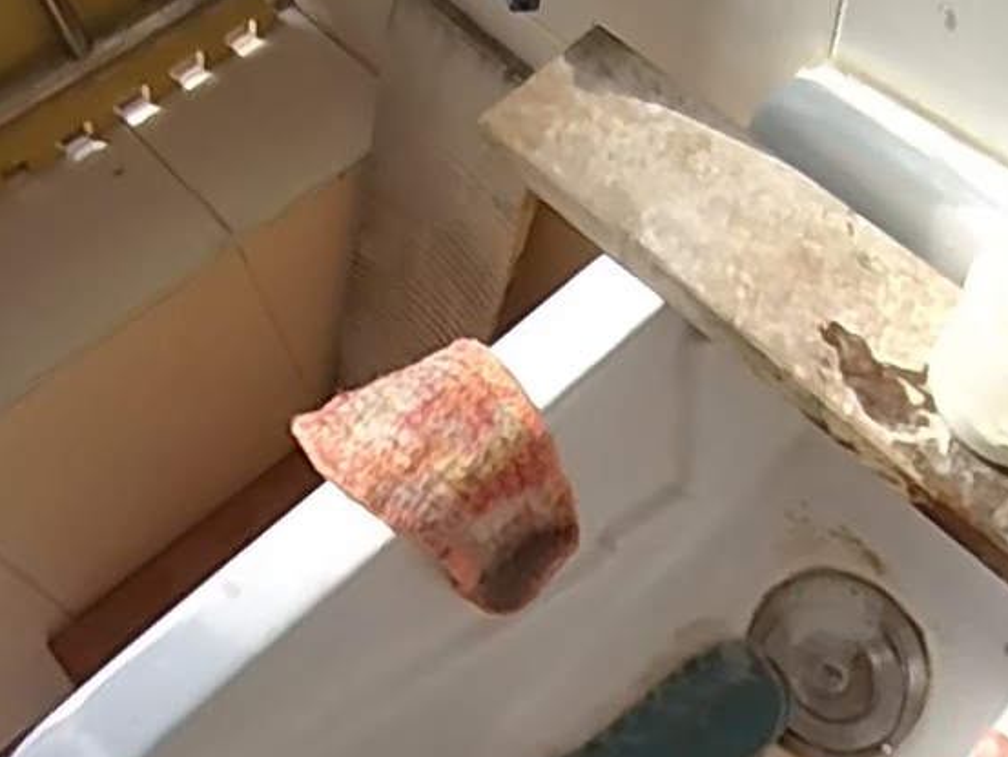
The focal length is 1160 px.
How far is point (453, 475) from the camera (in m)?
0.536
